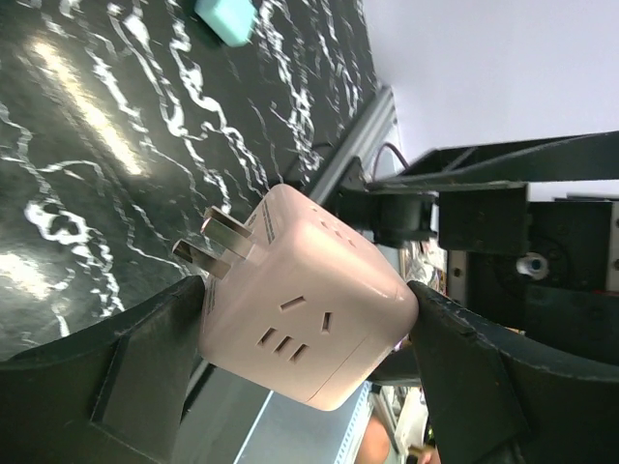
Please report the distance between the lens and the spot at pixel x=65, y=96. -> Roughly 25.0 cm from the viewpoint.
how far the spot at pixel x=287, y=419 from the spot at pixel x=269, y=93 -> roughly 44.9 cm
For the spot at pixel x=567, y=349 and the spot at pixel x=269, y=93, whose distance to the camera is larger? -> The farther one is the spot at pixel x=269, y=93.
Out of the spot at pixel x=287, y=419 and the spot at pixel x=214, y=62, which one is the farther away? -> I think the spot at pixel x=287, y=419.
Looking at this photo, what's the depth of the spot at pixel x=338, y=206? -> It's 58.1 cm away.
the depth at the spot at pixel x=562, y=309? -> Close to 19.2 cm.
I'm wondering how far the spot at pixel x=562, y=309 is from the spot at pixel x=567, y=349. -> 2.0 cm
